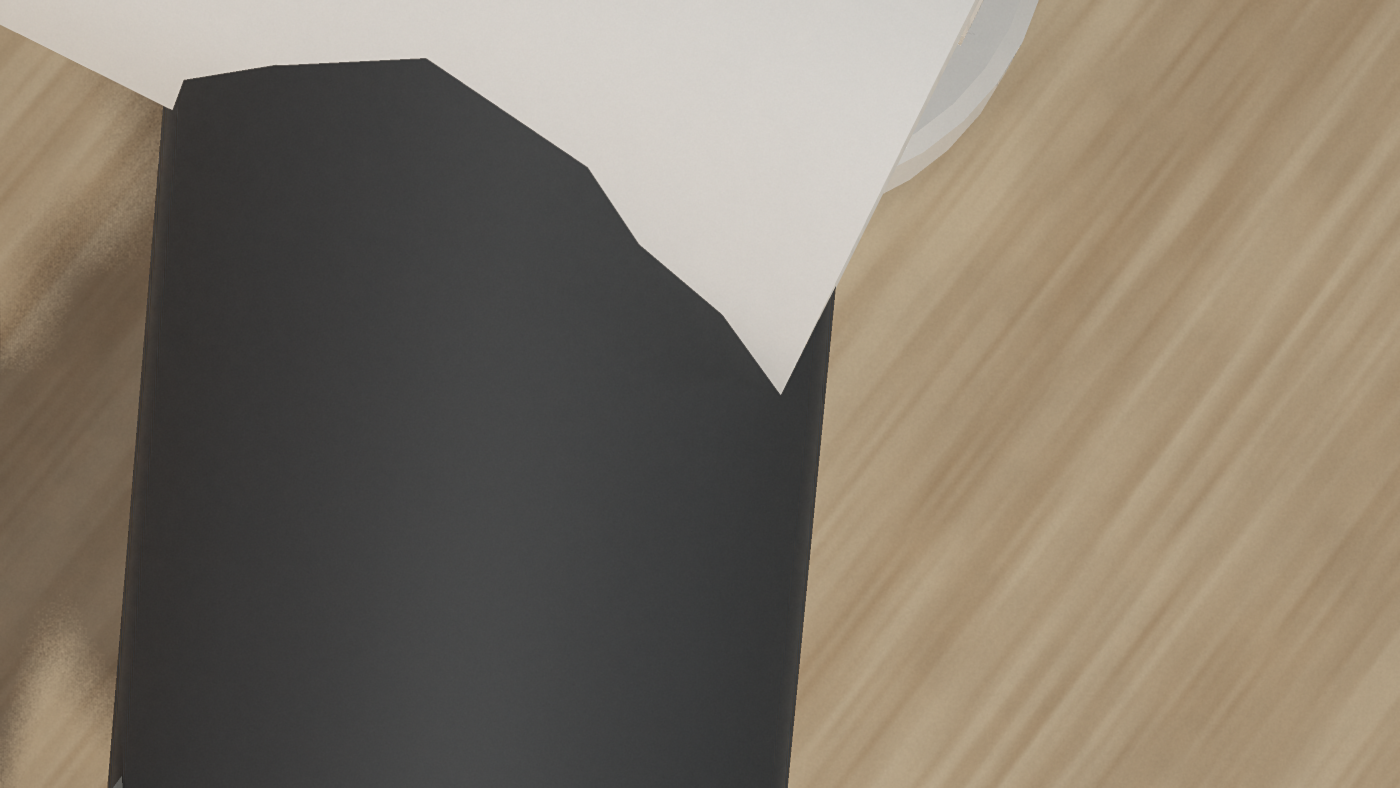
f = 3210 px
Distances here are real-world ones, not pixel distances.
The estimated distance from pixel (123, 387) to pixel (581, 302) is 0.42 m.
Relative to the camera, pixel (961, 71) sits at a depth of 0.72 m.
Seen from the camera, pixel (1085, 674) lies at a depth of 0.73 m.
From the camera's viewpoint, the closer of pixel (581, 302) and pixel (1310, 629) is pixel (581, 302).
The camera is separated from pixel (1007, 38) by 0.72 m.
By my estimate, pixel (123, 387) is 0.73 m from the camera.
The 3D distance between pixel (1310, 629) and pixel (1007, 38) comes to 0.15 m.
